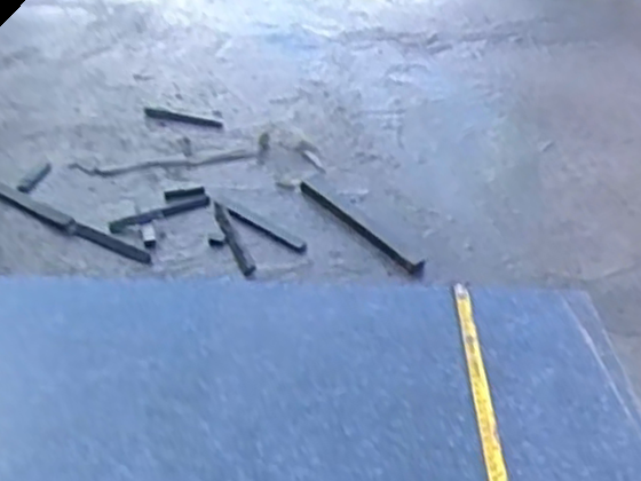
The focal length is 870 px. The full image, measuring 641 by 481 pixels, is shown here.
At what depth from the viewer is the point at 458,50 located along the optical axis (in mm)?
1877

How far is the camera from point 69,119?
153.1cm

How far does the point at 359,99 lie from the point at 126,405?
1120 millimetres

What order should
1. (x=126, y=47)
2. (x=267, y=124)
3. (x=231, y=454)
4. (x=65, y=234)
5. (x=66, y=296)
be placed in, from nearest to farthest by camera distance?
(x=231, y=454)
(x=66, y=296)
(x=65, y=234)
(x=267, y=124)
(x=126, y=47)

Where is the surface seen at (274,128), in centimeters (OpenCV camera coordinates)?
(-8.4, -20.2, 157.6)

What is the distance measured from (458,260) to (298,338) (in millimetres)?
562

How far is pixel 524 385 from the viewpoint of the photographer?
734mm

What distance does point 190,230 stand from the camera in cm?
128.4

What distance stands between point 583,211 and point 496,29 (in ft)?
2.242

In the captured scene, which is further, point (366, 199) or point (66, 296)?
point (366, 199)

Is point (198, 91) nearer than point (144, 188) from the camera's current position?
No

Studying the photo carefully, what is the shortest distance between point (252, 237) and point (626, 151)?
2.426ft

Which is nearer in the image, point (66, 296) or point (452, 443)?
point (452, 443)

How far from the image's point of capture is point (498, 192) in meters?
1.416

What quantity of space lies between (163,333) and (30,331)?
0.108 metres

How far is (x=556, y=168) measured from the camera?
1.502 m

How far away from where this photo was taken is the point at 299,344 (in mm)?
762

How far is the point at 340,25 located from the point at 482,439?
1.466 meters

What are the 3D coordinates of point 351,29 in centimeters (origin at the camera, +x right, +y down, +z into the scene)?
(7.2, -48.5, 198.6)

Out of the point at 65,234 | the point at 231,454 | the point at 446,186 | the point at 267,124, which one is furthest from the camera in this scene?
the point at 267,124

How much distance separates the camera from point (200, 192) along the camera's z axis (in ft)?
4.497

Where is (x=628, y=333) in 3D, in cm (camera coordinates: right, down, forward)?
(42.7, 12.9, 118.0)

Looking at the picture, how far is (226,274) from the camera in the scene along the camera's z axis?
48.52 inches
